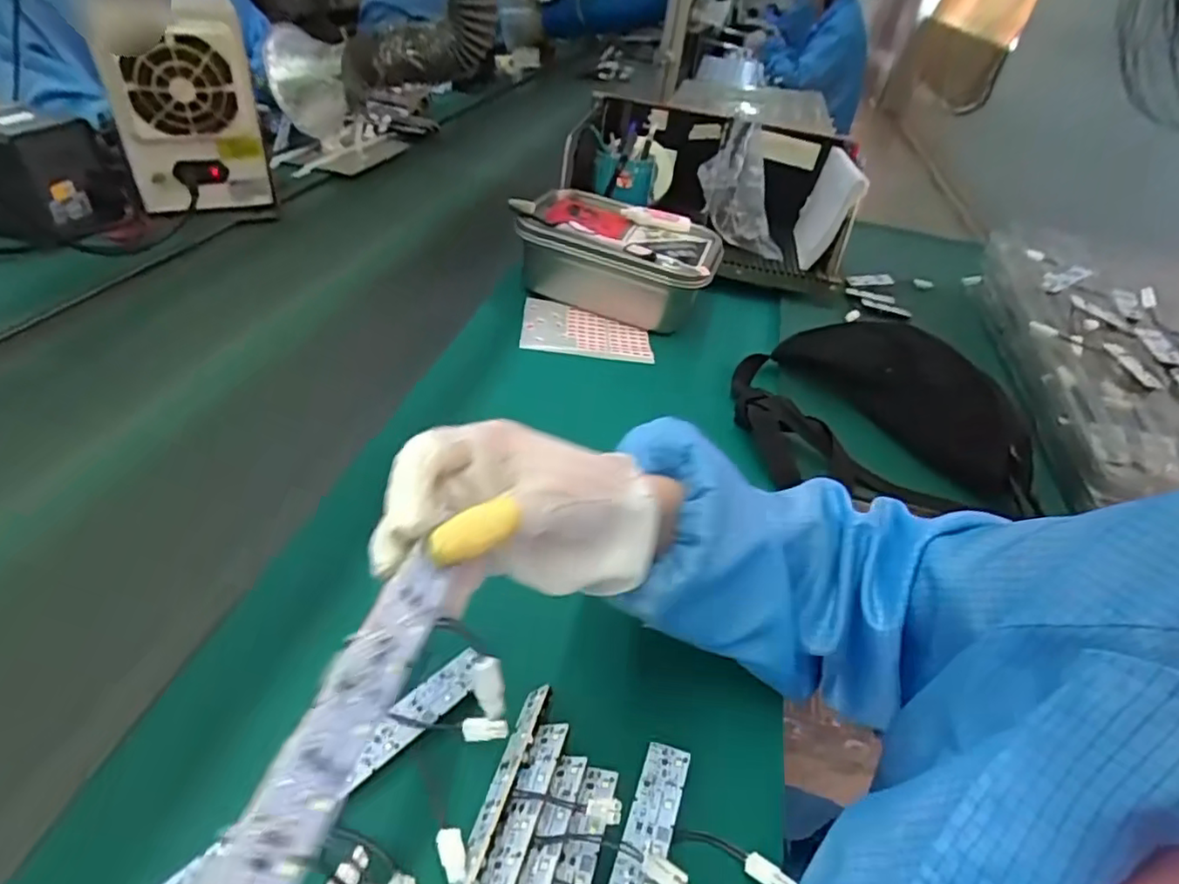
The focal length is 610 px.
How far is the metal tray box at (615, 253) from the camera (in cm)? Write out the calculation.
Opposite edges: (507, 202), (721, 260)
True span ≈ 27.7 cm
Span in pixels = √((721 - 507)² + (260 - 202)²) = 222 px
Distance = focal length · true span / span in pixels = 610 · 27.7 / 222 = 76.1 cm
